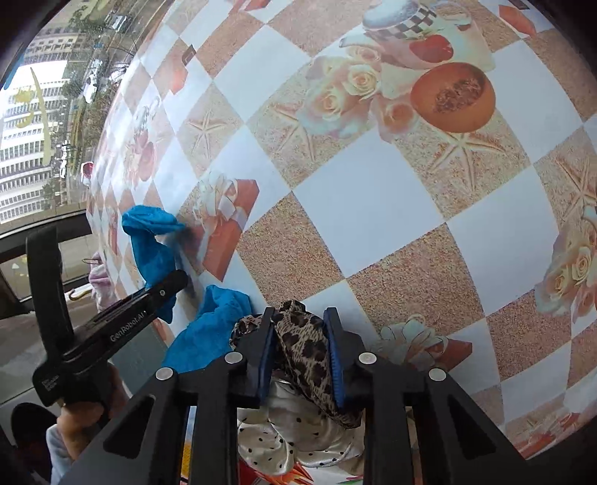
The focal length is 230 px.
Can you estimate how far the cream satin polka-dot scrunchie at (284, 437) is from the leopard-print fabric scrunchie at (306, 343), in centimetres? That's roughly 5.2 centimetres.
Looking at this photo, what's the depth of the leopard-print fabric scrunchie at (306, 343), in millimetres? 106 millimetres from the camera.
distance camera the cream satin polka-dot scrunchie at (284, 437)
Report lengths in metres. Around 0.087 metres.
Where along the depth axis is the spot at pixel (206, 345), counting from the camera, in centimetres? The spot at pixel (206, 345) sits about 14.2 centimetres away.
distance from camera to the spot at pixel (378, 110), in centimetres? Depth: 10.2 centimetres.
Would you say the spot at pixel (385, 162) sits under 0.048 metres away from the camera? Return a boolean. false
